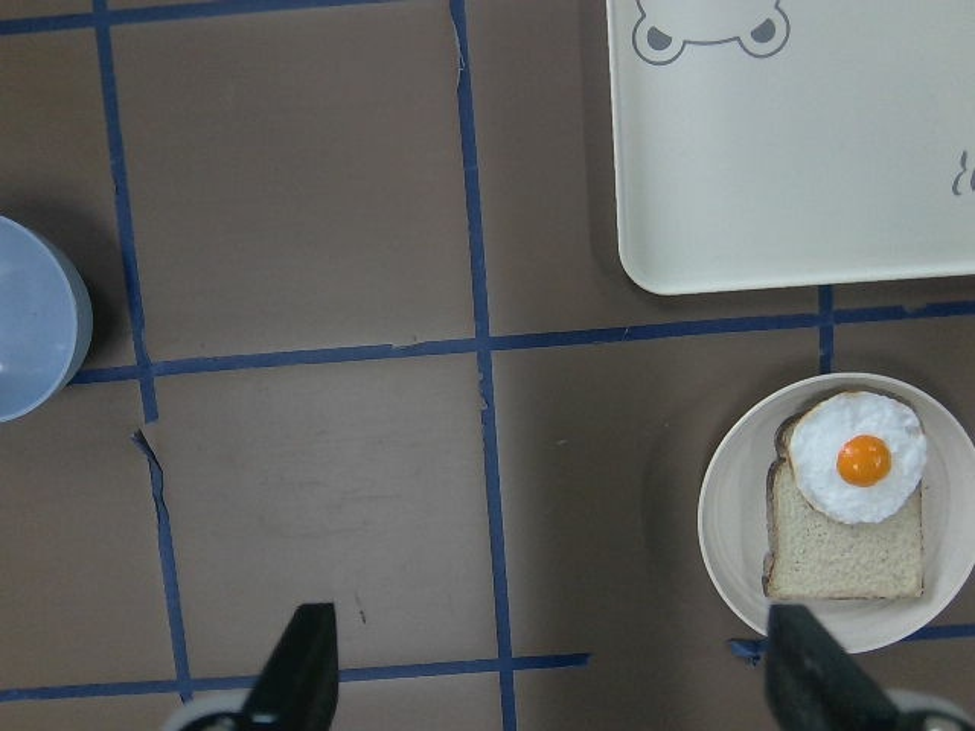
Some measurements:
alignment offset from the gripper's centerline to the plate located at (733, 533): 16.1 centimetres right, 9.8 centimetres down.
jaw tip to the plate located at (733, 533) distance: 38.8 centimetres.
